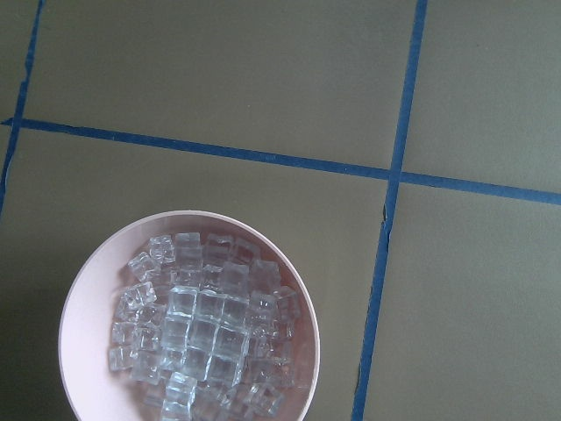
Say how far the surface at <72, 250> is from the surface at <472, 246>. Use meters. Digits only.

0.400

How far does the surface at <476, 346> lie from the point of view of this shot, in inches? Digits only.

14.6

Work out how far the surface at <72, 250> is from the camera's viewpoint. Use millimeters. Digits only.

424

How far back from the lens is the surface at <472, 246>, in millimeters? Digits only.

377

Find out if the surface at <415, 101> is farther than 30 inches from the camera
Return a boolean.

False

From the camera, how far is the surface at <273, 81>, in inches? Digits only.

16.1

